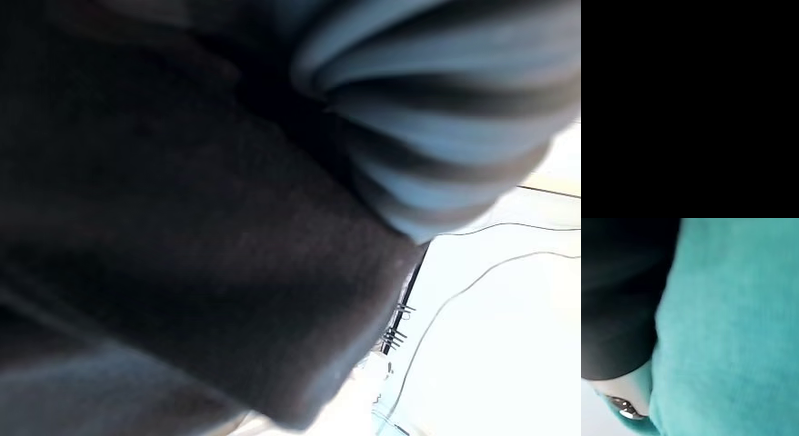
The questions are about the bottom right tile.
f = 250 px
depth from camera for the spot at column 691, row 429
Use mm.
It's about 80 millimetres away.
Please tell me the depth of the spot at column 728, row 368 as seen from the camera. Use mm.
Close to 71 millimetres.
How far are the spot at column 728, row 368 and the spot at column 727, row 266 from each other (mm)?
They're about 28 millimetres apart.
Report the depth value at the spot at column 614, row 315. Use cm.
It's about 8.2 centimetres away.
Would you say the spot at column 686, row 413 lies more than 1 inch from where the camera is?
yes
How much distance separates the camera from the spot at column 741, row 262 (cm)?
Close to 6.3 centimetres.
